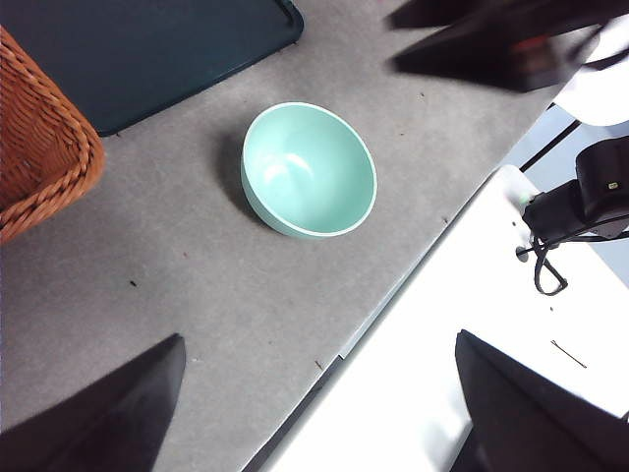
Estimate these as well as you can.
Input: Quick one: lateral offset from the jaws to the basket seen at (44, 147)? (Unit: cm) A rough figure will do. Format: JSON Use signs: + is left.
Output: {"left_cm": 19}
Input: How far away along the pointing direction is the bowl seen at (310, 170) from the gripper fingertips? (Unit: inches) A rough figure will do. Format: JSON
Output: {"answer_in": 12}
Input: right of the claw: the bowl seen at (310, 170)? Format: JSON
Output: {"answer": false}
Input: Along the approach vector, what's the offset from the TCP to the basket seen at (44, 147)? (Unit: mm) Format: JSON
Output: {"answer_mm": 197}
